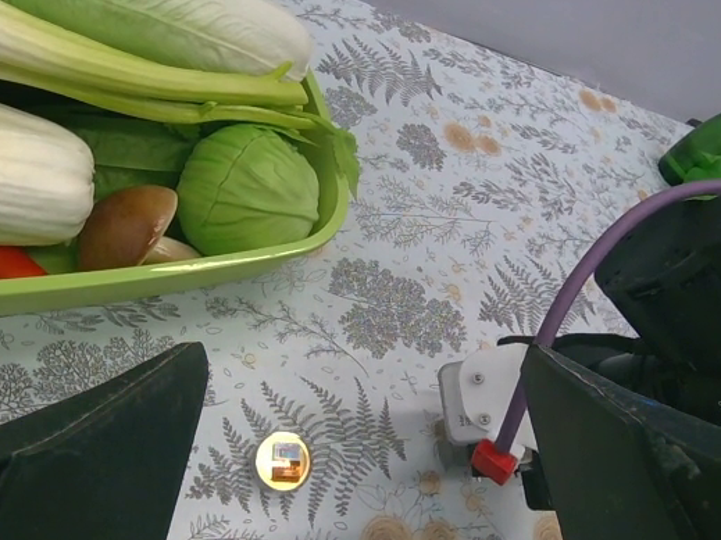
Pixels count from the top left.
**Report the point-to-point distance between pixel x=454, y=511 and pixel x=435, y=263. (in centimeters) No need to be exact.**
22 cm

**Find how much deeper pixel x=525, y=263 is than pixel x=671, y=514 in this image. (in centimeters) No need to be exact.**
48 cm

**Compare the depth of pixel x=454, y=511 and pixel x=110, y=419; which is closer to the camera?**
pixel x=110, y=419

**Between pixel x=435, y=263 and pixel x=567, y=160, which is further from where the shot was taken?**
pixel x=567, y=160

